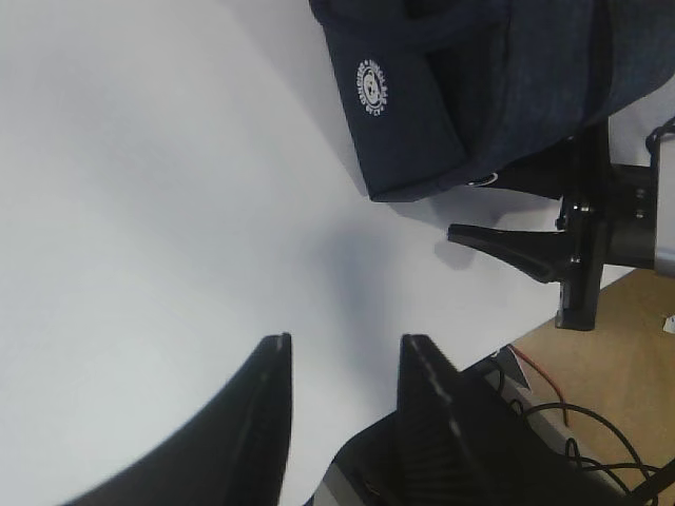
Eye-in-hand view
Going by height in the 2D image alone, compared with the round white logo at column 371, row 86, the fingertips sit lower.
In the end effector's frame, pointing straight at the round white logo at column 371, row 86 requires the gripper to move up.
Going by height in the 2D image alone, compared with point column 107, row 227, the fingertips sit lower.
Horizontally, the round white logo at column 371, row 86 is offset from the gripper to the right.
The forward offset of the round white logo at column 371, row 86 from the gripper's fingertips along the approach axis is 24 centimeters.
